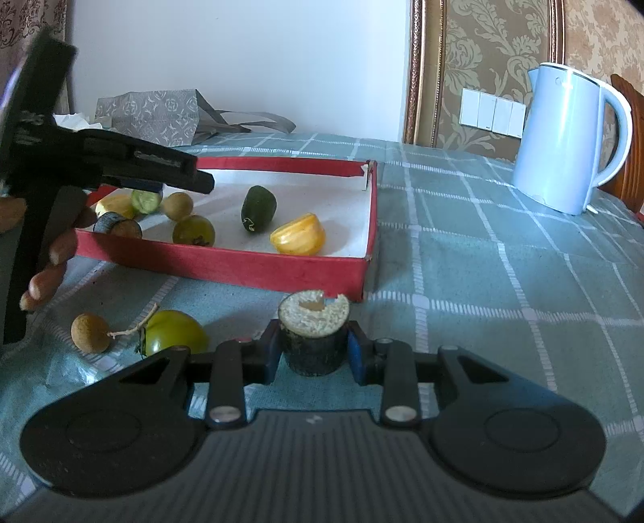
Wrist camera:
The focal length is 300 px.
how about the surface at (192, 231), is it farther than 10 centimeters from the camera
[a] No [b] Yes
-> [b]
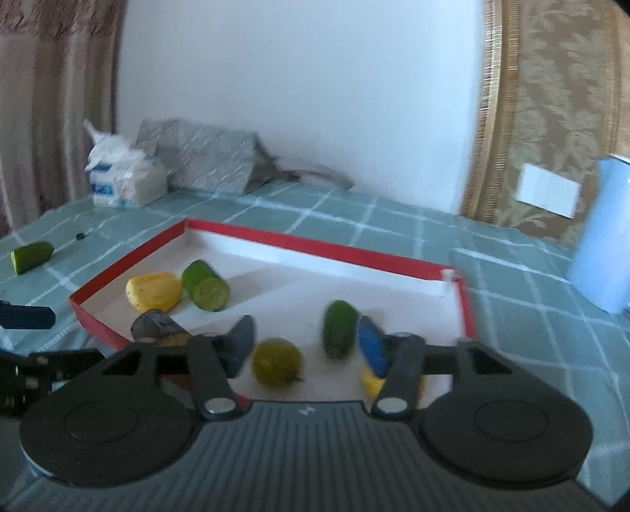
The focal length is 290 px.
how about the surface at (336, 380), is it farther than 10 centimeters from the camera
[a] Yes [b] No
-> [a]
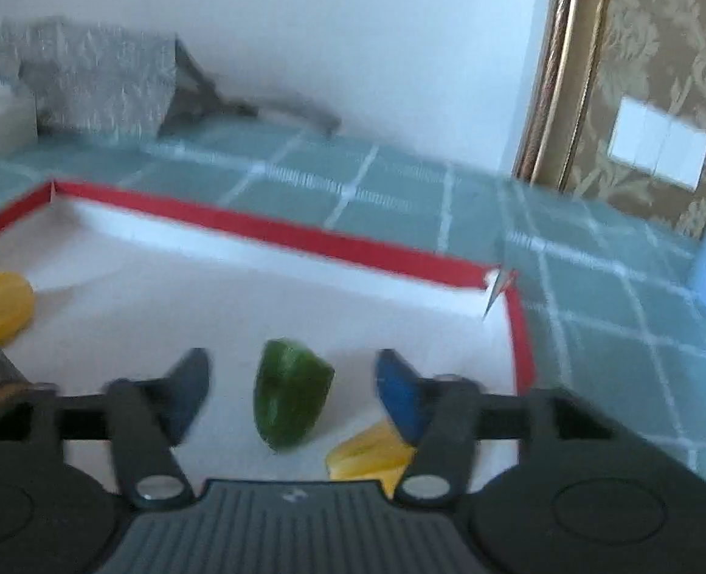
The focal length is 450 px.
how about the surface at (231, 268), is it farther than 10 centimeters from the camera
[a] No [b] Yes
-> [b]
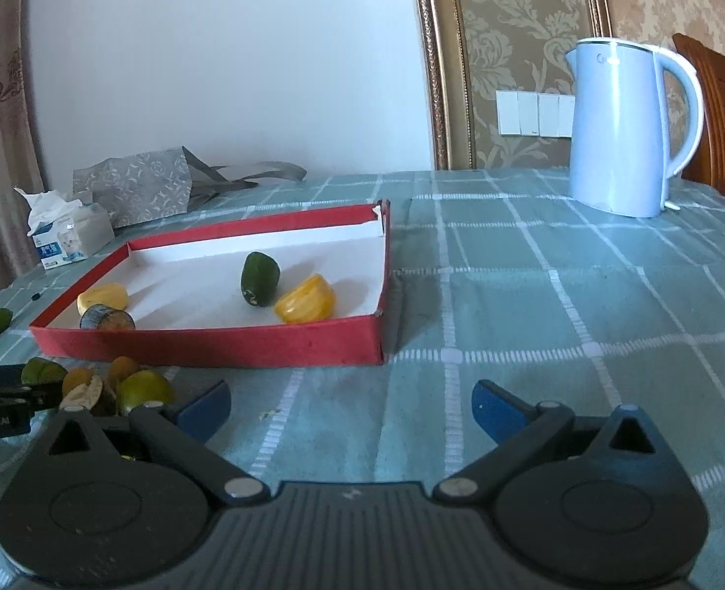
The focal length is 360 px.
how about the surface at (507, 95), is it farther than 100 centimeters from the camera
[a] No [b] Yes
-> [a]
